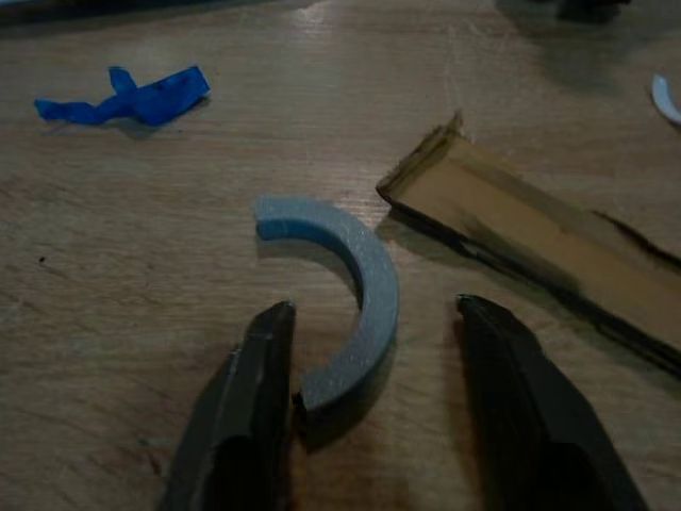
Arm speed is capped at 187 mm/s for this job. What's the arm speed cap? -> The arm speed is capped at 187 mm/s.
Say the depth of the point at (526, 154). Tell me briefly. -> About 15.5 cm.
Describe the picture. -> Two dark gripper fingers reach over a wood-grain surface towards a grey C-shaped piece, with a strip of cardboard and a crumpled blue scrap lying nearby.
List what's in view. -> A grey curved piece, a cardboard strip, a crumpled blue scrap, a small pale curved piece at the right edge, dark items at the top edge and two dark gripper fingers.
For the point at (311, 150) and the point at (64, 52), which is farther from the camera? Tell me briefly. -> Probably the point at (64, 52).
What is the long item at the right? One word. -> Cardboard
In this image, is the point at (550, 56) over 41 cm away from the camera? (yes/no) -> no
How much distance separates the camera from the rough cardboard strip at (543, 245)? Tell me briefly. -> The depth is 12.4 cm.
